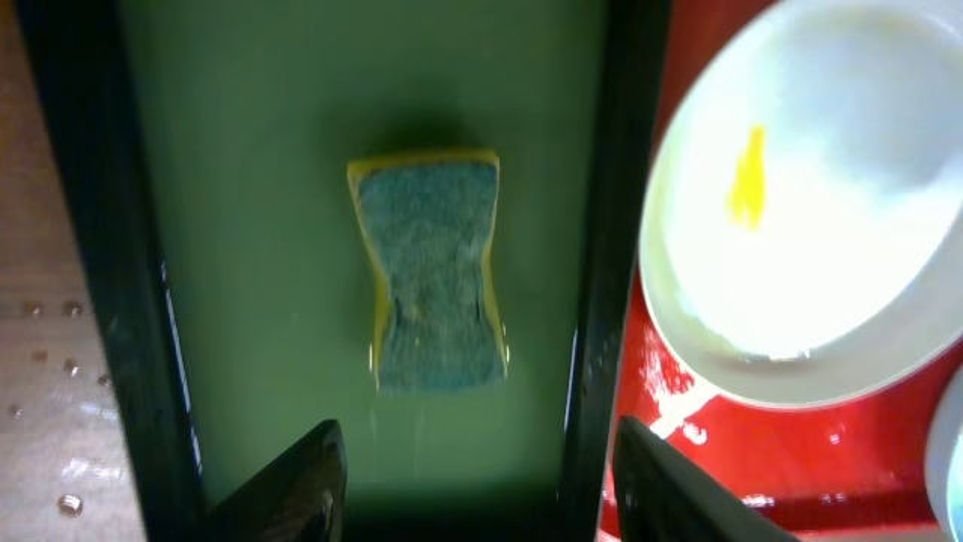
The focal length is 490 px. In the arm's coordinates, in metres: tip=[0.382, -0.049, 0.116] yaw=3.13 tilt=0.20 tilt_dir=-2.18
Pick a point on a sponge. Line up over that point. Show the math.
Sponge: at (423, 193)
Where the gripper would land: (452, 285)
Gap right in the picture ~ -0.010 m
Gap up in the picture ~ 0.035 m
Picture right, in the arm's axes = (cos(yaw), sin(yaw)) = (cos(3.13), sin(3.13)) = (-1.000, 0.012)
Picture up, in the arm's axes = (-sin(yaw), cos(yaw)) = (-0.012, -1.000)
Move = gap right * picture right + gap up * picture up = -0.010 * (-1.000, 0.012) + 0.035 * (-0.012, -1.000) = (0.010, -0.035) m
Target = tip + move = (0.382, -0.049) + (0.010, -0.035) = (0.392, -0.084) m
Distance to move = sqrt(0.010**2 + (-0.035)**2) = 0.036 m
Lined up before moving (within 0.02 m)? 0.036 >= 0.02, so no
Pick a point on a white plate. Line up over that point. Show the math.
White plate: at (828, 291)
Where the gripper would land: (452, 285)
Gap right in the picture ~ 0.184 m
Gap up in the picture ~ -0.015 m
Picture right, in the arm's axes = (cos(yaw), sin(yaw)) = (cos(3.13), sin(3.13)) = (-1.000, 0.012)
Picture up, in the arm's axes = (-sin(yaw), cos(yaw)) = (-0.012, -1.000)
Move = gap right * picture right + gap up * picture up = 0.184 * (-1.000, 0.012) + (-0.015) * (-0.012, -1.000) = (-0.184, 0.017) m
Target = tip + move = (0.382, -0.049) + (-0.184, 0.017) = (0.198, -0.032) m
Distance to move = sqrt((-0.184)**2 + 0.017**2) = 0.185 m
Lined up before moving (within 0.02 m)? 0.185 >= 0.02, so no
